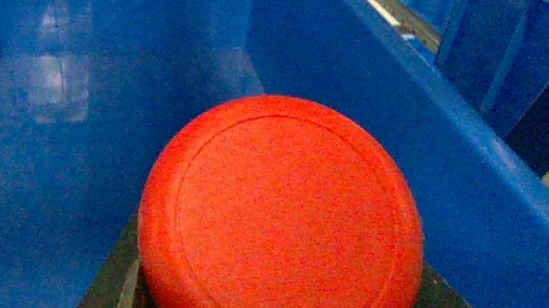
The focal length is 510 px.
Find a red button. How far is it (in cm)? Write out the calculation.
Location: (281, 229)
Opposite edges: (137, 234), (422, 234)
Size in the image = 422 - 137 = 285 px
Physical size ≈ 3.7 cm
Distance from the camera = focal length · physical size / size in the image = 510 · 3.7 / 285 = 6.6 cm
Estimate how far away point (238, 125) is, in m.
0.071
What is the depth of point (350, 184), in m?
0.066
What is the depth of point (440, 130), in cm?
27.5
